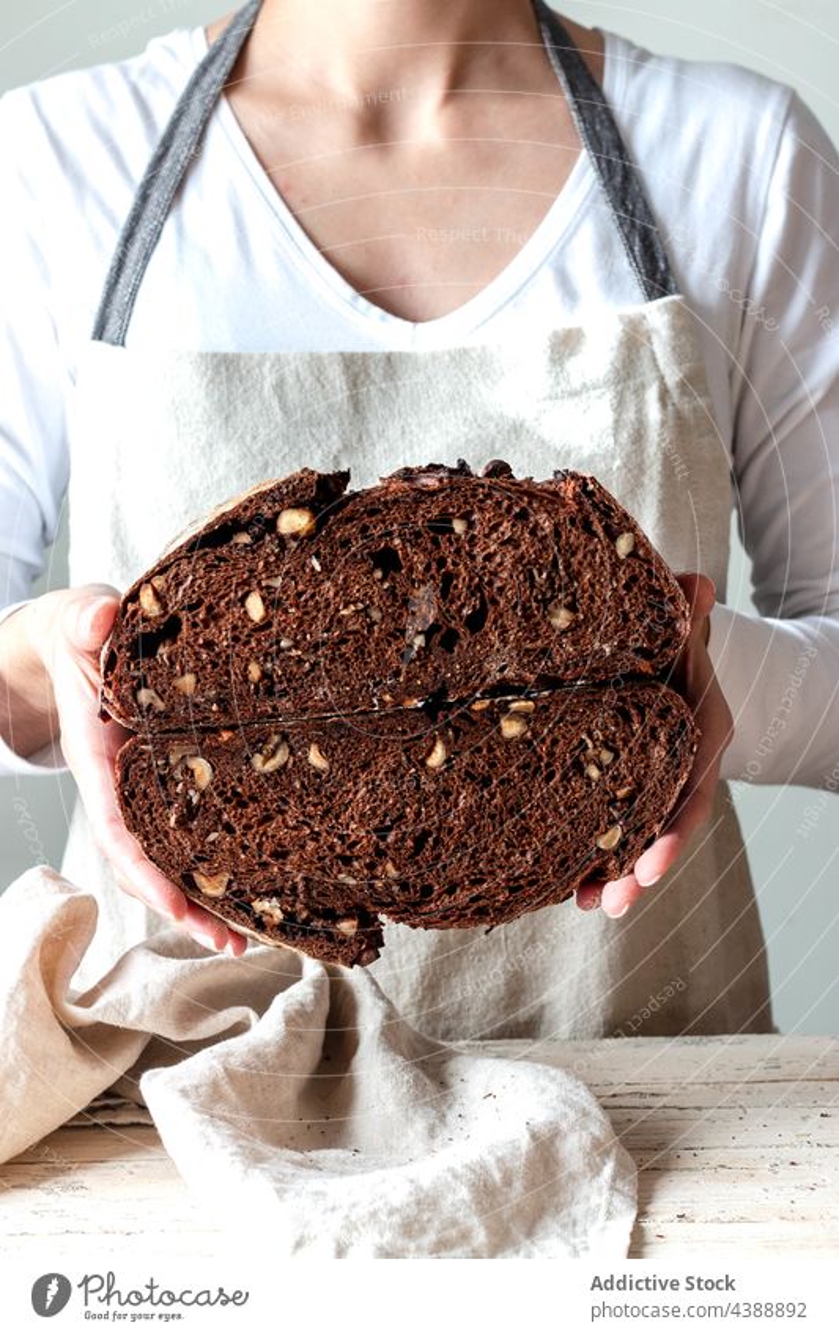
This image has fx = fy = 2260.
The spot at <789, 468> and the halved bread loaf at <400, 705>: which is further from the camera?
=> the spot at <789, 468>
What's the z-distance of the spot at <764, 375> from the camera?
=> approximately 122.9 cm
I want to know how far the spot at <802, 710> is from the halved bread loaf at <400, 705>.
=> approximately 31.1 cm
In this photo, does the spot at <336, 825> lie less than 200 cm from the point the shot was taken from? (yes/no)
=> yes
